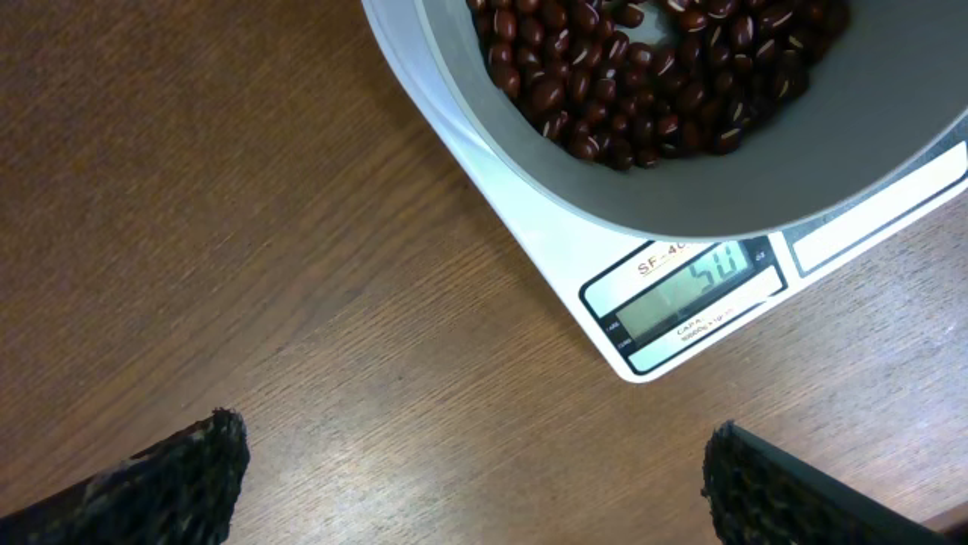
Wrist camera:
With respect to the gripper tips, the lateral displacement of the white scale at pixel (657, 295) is 0.065 m right.
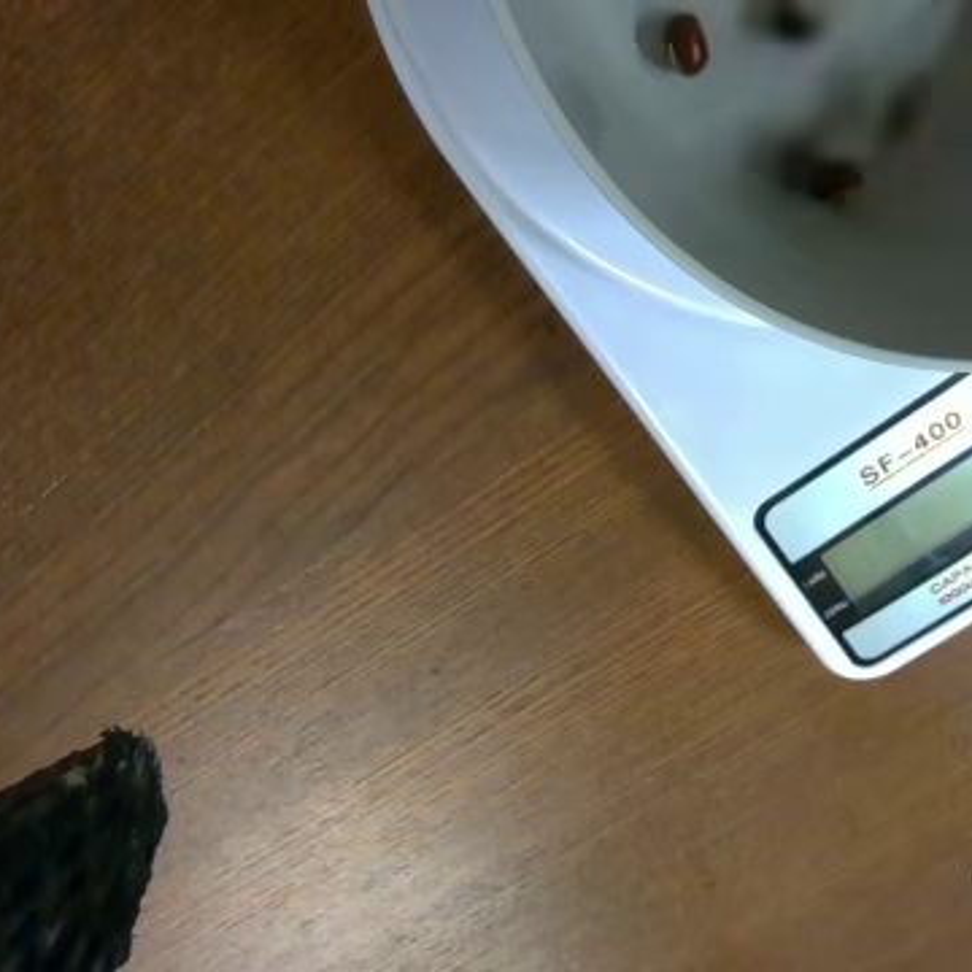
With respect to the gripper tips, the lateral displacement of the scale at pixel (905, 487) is 0.066 m right.
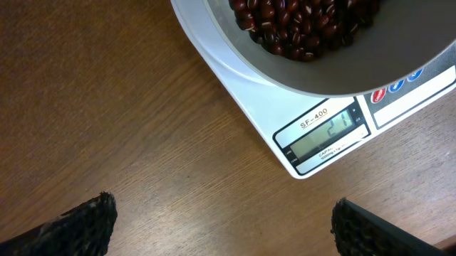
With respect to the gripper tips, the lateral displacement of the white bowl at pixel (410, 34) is 0.085 m right.
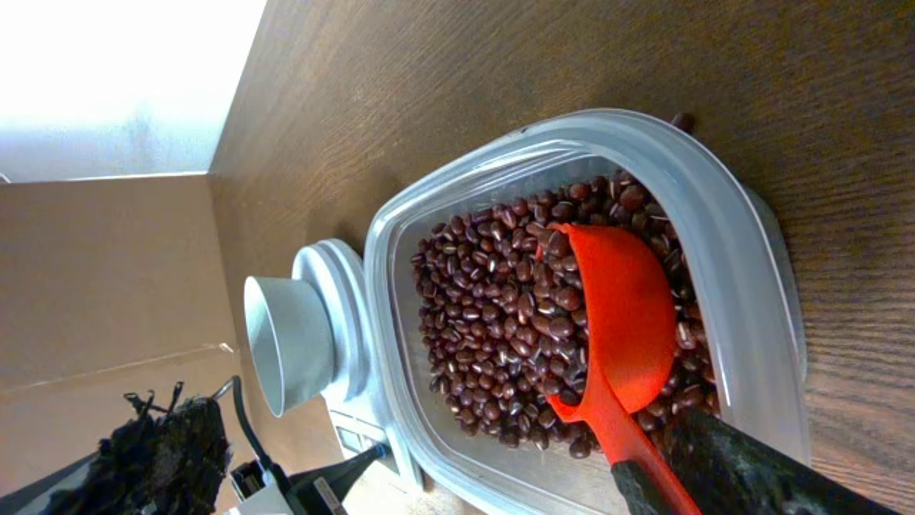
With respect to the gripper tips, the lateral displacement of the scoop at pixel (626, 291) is 0.045 m right.
